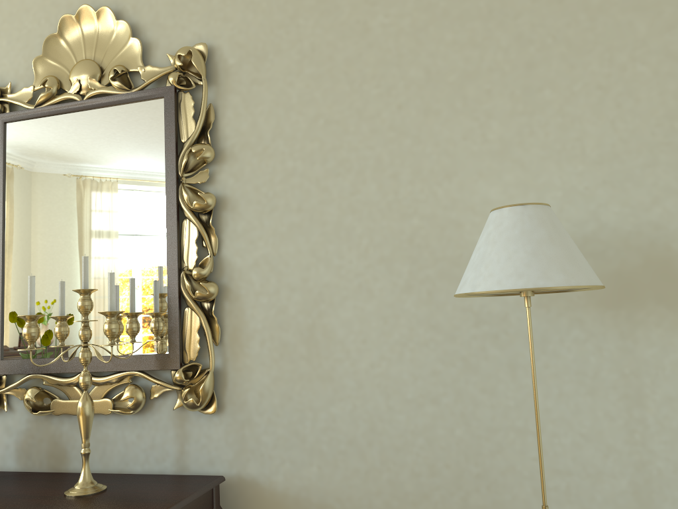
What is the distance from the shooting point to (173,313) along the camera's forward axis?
2.10m

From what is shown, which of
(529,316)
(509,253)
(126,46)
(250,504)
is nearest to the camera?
(509,253)

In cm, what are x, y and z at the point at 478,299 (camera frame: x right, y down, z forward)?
(45, 15, 189)

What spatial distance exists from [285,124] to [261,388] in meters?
0.94

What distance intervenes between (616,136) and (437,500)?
4.18 ft

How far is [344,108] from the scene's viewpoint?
2070mm

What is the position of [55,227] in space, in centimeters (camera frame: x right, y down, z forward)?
(-110, -10, 227)

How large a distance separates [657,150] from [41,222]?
2203 mm

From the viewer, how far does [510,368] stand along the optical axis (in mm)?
1846

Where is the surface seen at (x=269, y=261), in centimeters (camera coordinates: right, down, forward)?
(-25, 2, 209)

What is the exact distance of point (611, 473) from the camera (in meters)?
1.75

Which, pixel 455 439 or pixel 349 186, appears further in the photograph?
pixel 349 186

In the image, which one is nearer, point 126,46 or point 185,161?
point 185,161

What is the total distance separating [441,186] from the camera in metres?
1.96

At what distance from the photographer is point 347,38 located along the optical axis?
209 cm

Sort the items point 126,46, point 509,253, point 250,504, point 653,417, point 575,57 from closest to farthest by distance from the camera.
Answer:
point 509,253, point 653,417, point 575,57, point 250,504, point 126,46

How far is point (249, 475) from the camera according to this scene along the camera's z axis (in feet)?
6.67

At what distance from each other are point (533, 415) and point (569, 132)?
89cm

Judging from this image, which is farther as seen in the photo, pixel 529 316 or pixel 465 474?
pixel 465 474

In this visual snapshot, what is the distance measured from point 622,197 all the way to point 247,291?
4.17 ft

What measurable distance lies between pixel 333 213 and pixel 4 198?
4.45 feet

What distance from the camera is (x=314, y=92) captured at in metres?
2.11

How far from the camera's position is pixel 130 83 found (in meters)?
2.28
